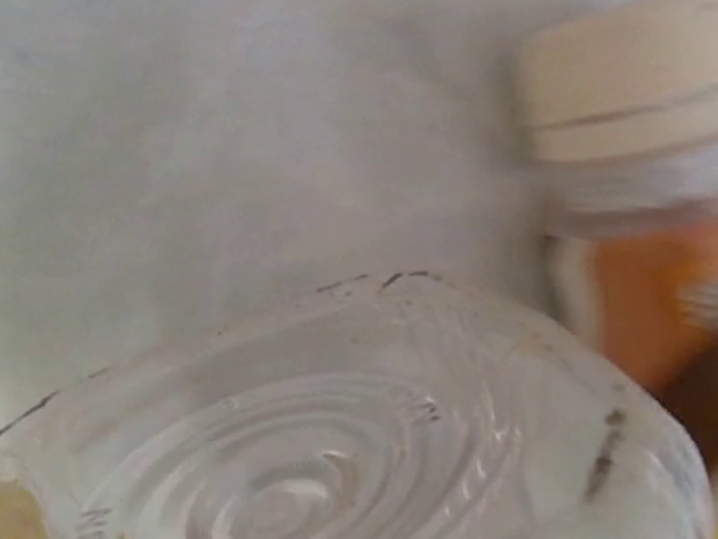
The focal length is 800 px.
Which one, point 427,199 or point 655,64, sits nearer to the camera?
point 655,64

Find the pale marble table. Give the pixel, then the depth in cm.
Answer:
[107, 23], 10.5 cm

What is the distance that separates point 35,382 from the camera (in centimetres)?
11.4

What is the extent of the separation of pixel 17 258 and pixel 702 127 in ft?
0.30

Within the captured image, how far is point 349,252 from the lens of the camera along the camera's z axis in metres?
0.12

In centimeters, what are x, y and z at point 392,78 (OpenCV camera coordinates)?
(0.5, -2.9, 11.9)

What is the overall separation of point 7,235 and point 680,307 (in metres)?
0.09

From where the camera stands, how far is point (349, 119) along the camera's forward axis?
11.9cm

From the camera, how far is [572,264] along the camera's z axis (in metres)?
0.11

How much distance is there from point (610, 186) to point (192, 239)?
58 mm

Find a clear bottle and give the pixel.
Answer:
(290, 513)

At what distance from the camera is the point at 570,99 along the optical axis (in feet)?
0.35

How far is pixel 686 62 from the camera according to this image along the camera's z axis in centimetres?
10.0

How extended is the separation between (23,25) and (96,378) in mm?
50

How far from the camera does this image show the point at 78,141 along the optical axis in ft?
0.35

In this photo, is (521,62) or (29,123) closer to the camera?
(29,123)

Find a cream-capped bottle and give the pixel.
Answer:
[674, 192]

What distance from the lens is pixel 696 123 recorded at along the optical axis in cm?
10.0

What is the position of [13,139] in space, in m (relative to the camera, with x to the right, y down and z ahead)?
(-0.046, -0.017, 0.105)
